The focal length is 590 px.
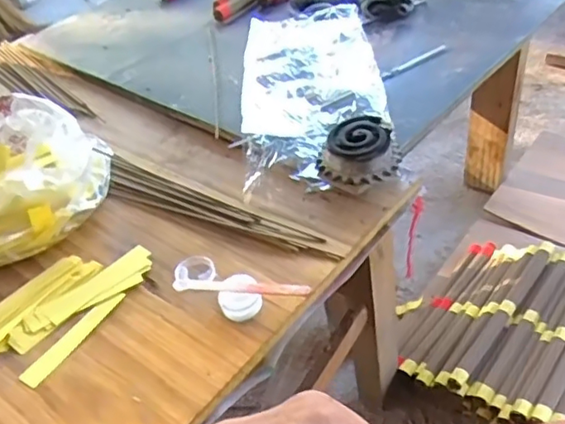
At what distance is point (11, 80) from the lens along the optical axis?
3.037 feet

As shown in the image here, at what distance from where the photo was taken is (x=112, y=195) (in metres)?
0.682

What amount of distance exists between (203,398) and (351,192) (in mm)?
260

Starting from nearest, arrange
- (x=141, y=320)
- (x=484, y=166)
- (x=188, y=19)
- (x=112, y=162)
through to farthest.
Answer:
(x=141, y=320) → (x=112, y=162) → (x=188, y=19) → (x=484, y=166)

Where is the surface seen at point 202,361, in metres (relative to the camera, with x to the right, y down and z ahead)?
(-0.067, 0.127, 0.499)

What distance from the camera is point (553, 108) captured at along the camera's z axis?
4.519ft

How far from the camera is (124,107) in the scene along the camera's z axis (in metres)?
0.817

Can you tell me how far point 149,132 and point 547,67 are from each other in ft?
3.799

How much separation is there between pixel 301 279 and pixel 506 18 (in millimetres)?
547

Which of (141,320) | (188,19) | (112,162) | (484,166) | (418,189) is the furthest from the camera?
(484,166)

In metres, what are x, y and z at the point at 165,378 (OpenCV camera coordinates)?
(-0.096, 0.139, 0.491)

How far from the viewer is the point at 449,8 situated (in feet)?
2.943

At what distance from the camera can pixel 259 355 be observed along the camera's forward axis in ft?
1.645

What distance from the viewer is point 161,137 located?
75.7 centimetres

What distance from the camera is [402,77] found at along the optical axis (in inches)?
29.55

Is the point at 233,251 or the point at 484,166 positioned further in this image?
the point at 484,166

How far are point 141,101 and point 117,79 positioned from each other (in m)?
0.071

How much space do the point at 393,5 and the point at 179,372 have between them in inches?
25.17

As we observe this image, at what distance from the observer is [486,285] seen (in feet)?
3.078

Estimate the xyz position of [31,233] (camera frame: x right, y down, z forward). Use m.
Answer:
(-0.248, 0.021, 0.598)

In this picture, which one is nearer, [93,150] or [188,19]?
[93,150]

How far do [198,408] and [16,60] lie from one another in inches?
28.49

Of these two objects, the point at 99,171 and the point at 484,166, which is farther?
the point at 484,166
